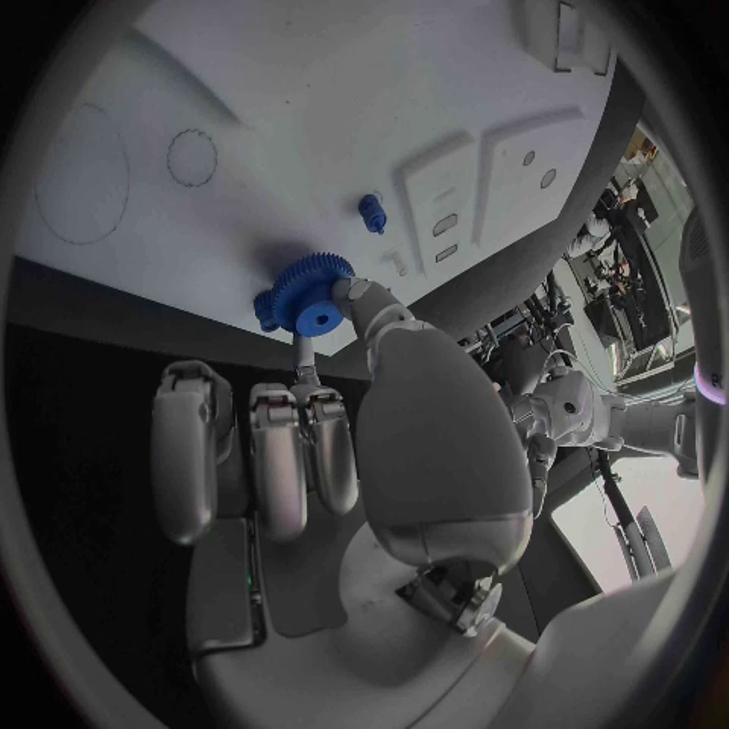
Question: I'm wondering how far point (304,204) is from point (310,210). Measure in millimetres. No need to be exact. Format: JSON
Answer: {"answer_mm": 5}

Question: Of point (193,298) and point (442,299), which is a longer way from the camera? Format: JSON
Answer: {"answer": "point (442,299)"}

Question: What's the camera's distance to point (268,356)? Measure in millimetres. No need to be exact. Format: JSON
Answer: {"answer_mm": 237}

Question: Please give distance of point (268,356) from point (316,234). Measure in millimetres. No need to be exact. Format: JSON
Answer: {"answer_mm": 156}

